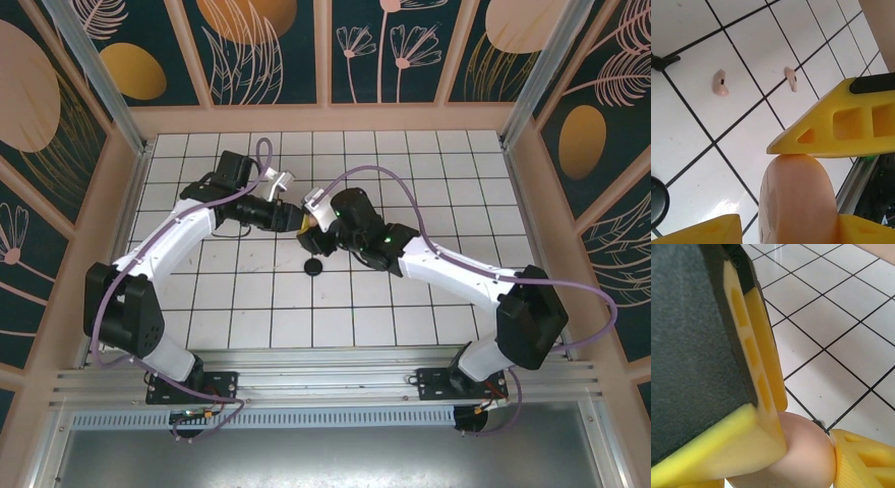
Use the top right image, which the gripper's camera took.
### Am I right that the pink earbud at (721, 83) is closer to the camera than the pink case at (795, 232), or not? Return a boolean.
false

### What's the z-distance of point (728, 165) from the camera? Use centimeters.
Point (728, 165) is at a depth of 31.9 cm.

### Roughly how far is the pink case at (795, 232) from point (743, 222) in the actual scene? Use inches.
Straight-line distance, the pink case at (795, 232) to point (743, 222): 10.1 in.

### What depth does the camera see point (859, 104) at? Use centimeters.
From the lens, point (859, 104) is about 9.4 cm away.

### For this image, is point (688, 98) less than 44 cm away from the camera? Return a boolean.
true

